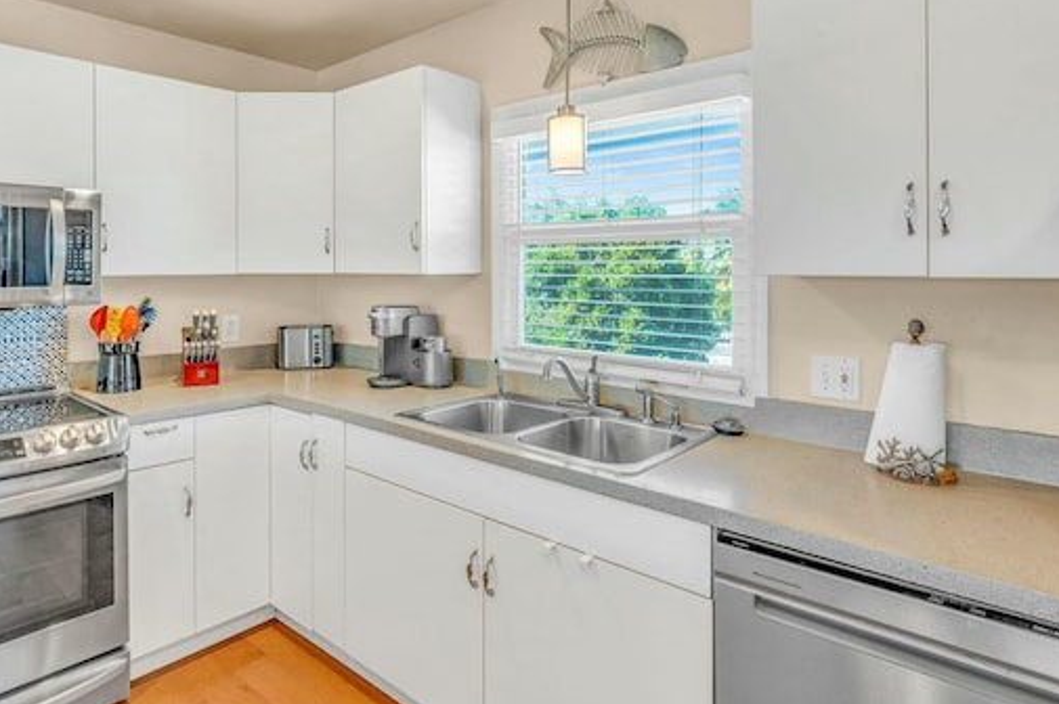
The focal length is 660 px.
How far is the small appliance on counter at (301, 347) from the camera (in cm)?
313.7
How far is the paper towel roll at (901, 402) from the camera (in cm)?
153.1
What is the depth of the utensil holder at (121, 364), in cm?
252.7
